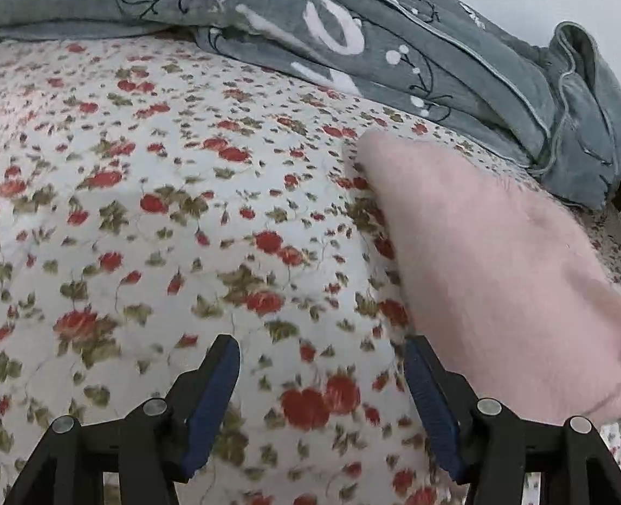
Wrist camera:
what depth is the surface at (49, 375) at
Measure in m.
roughly 0.109 m

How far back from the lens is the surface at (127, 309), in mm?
roughly 146 mm

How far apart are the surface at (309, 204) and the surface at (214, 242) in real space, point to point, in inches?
roughly 3.4 in

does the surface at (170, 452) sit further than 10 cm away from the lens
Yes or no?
no

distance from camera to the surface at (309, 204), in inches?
roughly 9.8 in

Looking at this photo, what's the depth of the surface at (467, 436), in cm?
roughly 6.5 cm

